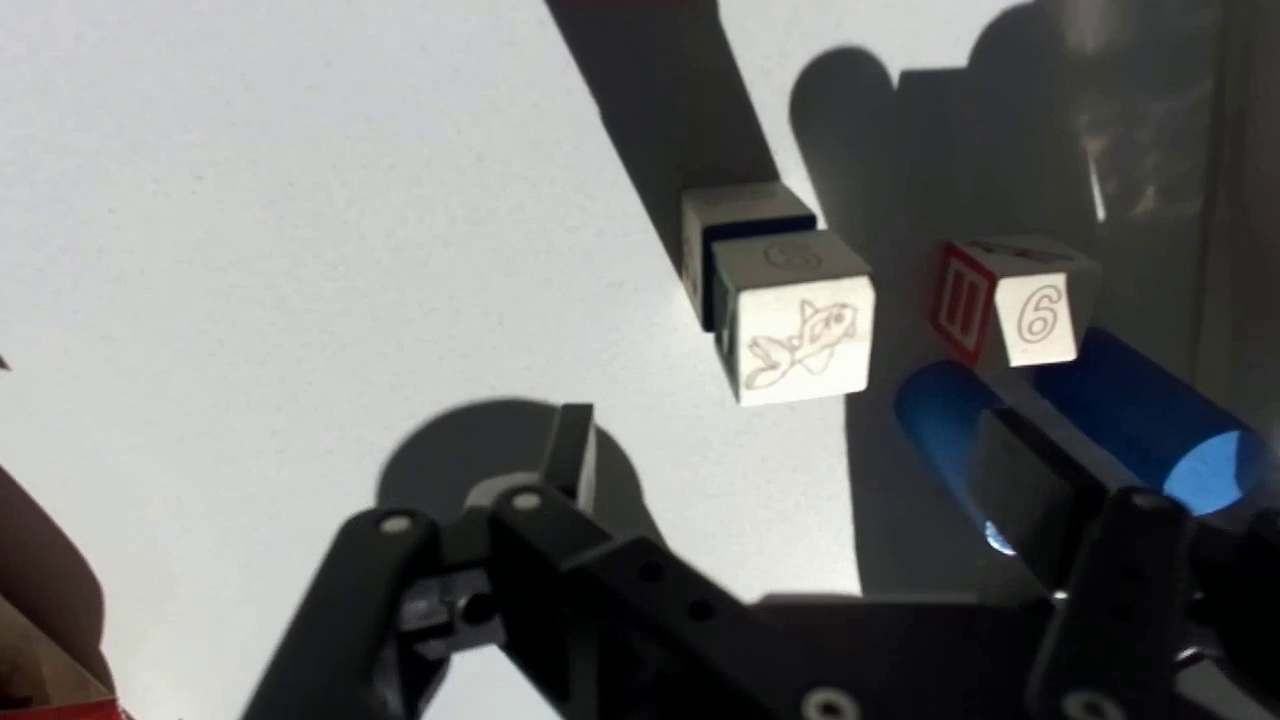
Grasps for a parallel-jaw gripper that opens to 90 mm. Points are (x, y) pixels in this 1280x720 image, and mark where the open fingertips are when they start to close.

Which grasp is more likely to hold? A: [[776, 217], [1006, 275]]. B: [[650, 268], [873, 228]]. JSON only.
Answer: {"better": "B", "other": "finger_hits_object"}

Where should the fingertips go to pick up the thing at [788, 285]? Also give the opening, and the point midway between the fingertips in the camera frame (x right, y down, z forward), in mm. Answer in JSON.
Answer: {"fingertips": [[660, 349], [860, 194]], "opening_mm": 62, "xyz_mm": [28, -22, 184]}

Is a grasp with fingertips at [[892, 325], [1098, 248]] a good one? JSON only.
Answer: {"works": true}

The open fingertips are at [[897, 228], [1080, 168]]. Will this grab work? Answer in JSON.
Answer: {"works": false, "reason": "slips"}

